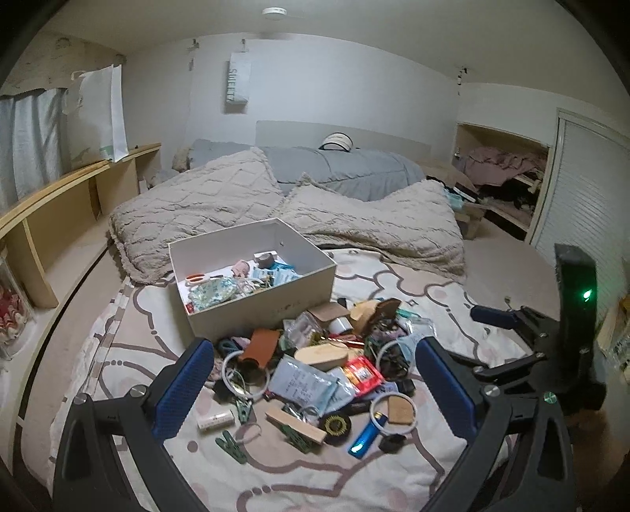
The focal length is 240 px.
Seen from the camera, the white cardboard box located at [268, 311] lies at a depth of 43.7 centimetres.
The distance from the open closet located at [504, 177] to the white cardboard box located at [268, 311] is 152.1 centimetres.
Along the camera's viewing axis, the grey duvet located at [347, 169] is 104.3 centimetres out.
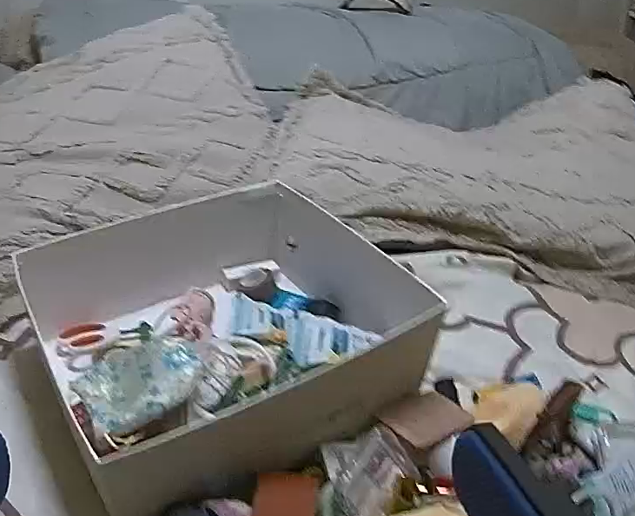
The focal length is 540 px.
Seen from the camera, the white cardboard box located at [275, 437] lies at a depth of 36.8 centimetres.
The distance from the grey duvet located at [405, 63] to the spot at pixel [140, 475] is 91.9 centimetres.
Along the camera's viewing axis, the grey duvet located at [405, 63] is 100.2 centimetres out.
